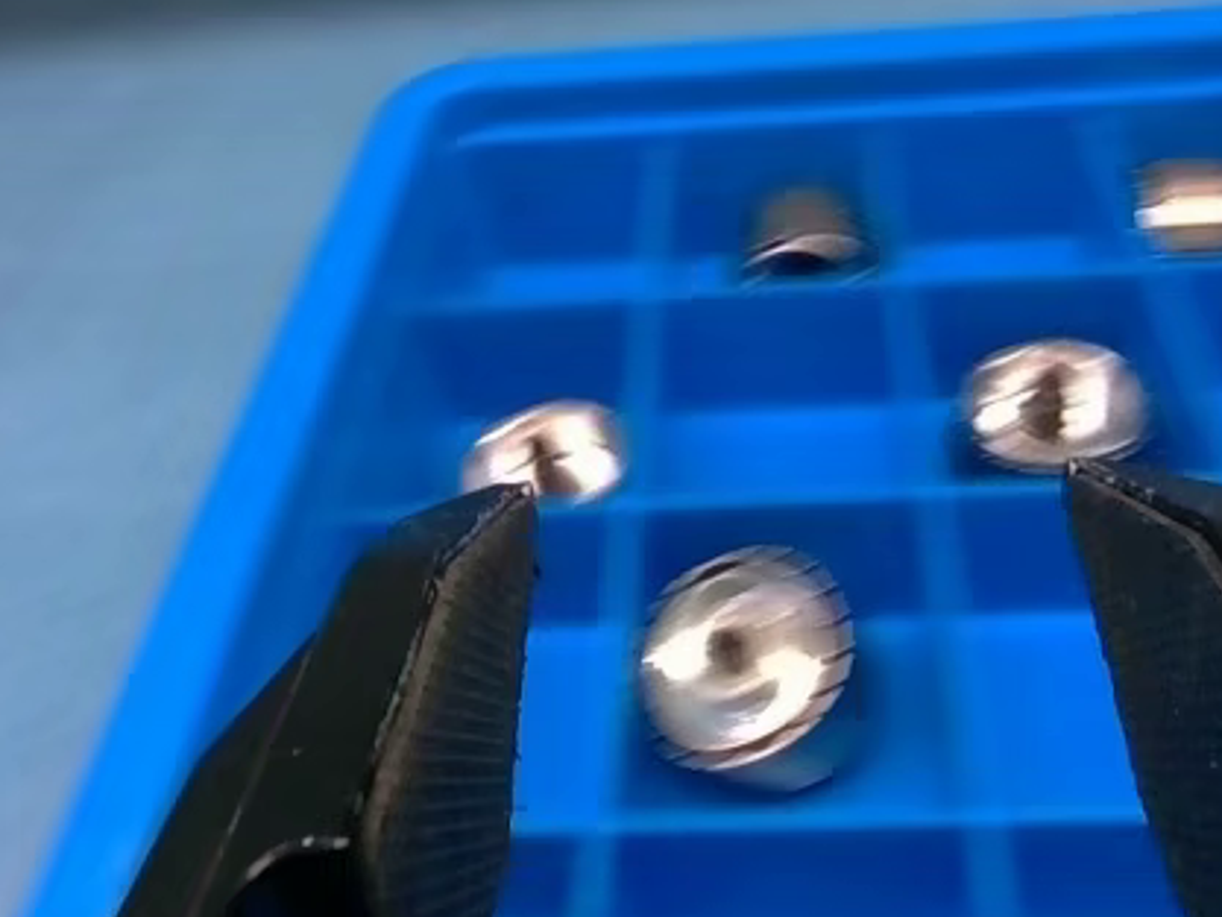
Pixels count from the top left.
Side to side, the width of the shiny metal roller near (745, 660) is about 3.5 centimetres.
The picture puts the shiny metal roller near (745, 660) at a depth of 19.0 centimetres.
